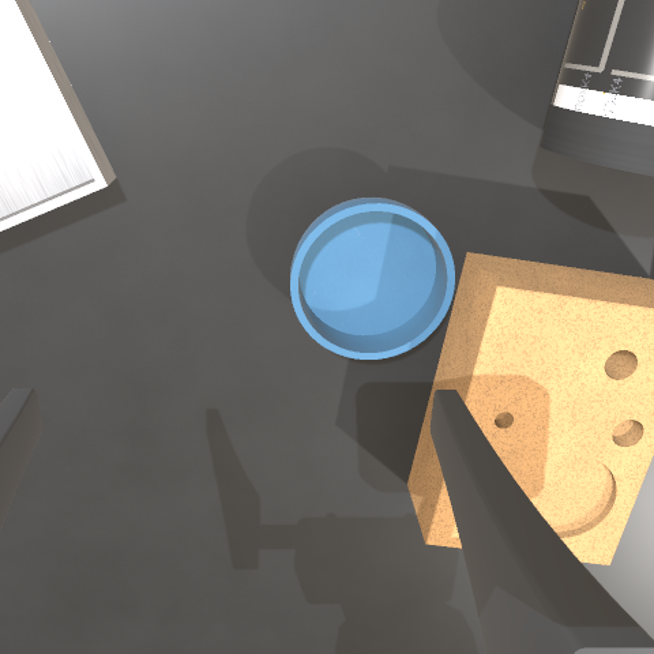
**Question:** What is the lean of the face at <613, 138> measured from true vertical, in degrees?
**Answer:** 49

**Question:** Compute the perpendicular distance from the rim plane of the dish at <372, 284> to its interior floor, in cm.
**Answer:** 1.6

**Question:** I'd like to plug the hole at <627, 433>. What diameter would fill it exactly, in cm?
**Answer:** 1.3

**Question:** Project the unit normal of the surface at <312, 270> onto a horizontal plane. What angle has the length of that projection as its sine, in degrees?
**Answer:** 0

